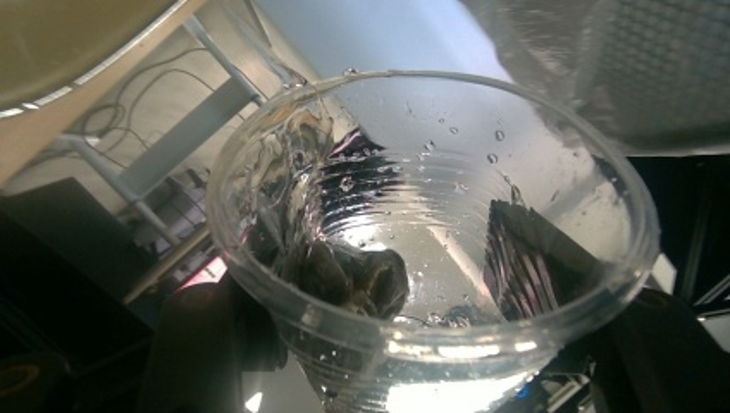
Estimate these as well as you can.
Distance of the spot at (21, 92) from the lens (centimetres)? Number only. 11.1
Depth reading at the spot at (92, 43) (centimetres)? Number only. 11.8
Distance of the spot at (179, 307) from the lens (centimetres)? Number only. 6.7
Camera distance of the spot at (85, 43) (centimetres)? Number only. 11.7
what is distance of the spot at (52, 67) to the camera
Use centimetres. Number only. 11.4
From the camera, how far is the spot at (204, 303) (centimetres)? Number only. 6.8
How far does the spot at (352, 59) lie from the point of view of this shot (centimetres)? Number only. 169.4
